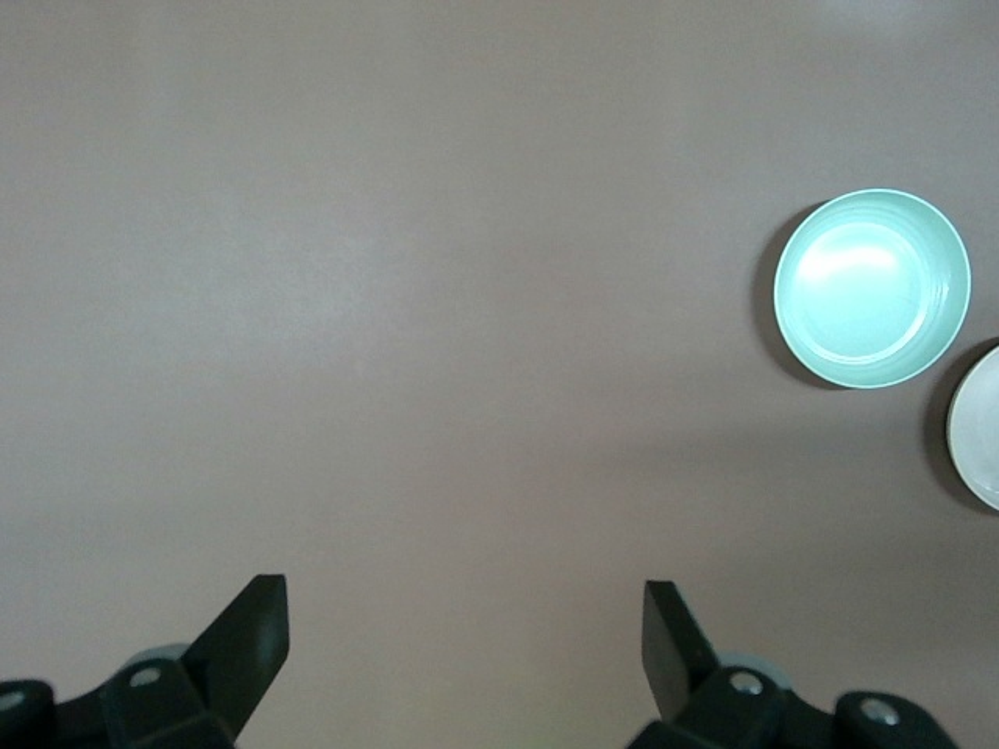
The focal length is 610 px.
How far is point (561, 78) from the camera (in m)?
0.61
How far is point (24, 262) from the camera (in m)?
0.62
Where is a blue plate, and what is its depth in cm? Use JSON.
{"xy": [871, 287], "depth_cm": 62.1}
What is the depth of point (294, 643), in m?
0.67
